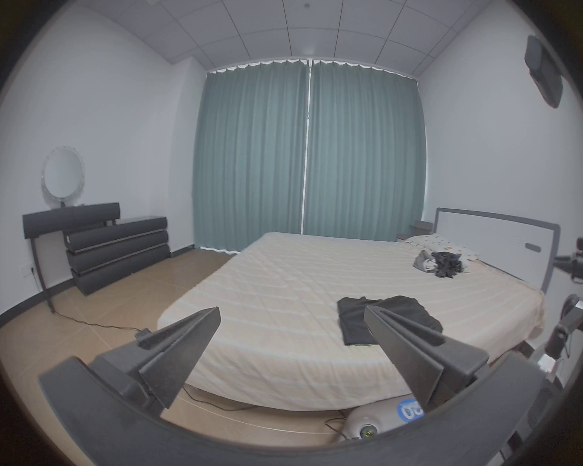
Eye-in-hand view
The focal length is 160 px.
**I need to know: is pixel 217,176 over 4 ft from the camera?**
Yes.

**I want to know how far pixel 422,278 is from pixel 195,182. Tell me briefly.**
Somewhere around 9.0 ft.

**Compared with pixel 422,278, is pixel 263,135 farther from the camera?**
Yes.

